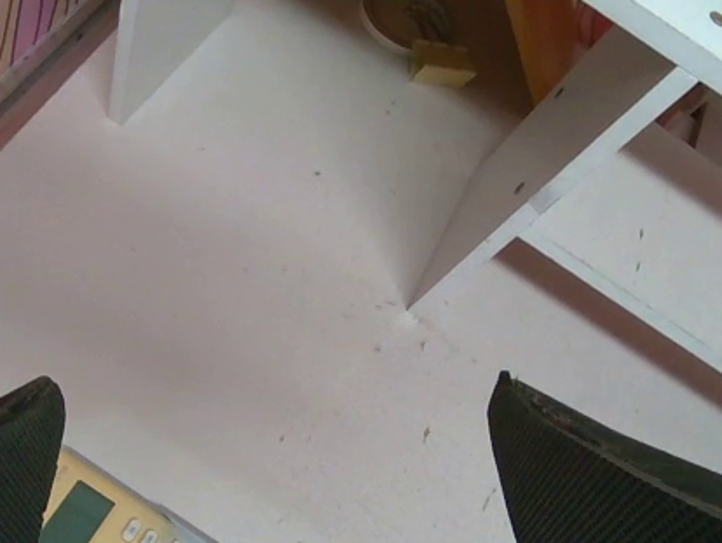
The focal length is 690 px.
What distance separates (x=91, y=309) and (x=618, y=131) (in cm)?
29.5

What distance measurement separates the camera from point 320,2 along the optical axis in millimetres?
602

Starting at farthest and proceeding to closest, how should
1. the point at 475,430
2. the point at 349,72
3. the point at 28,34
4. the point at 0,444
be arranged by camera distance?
the point at 349,72
the point at 28,34
the point at 475,430
the point at 0,444

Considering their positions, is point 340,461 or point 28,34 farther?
point 28,34

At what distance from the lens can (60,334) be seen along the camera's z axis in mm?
378

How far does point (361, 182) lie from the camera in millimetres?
523

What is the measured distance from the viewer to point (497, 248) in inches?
15.99

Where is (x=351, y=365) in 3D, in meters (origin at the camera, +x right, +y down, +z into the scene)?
(-0.007, 0.061, 0.444)

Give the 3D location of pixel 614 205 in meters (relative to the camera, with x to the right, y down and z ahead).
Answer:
(0.148, -0.038, 0.424)

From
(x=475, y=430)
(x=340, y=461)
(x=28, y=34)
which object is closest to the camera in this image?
(x=340, y=461)

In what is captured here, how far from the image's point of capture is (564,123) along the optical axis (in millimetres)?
407

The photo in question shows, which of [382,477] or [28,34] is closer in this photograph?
[382,477]

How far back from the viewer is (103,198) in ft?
1.412

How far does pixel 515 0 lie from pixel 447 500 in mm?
384

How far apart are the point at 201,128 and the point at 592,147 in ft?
0.894

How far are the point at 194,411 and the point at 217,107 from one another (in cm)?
23.2

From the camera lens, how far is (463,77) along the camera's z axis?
1.989 ft

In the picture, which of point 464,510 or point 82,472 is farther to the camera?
point 464,510

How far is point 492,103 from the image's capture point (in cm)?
62.6

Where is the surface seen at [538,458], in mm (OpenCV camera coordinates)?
(31, 33, 123)

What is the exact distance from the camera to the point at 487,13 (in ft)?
2.261

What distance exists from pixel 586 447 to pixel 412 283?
1.284 feet

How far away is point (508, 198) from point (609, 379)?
0.192 metres
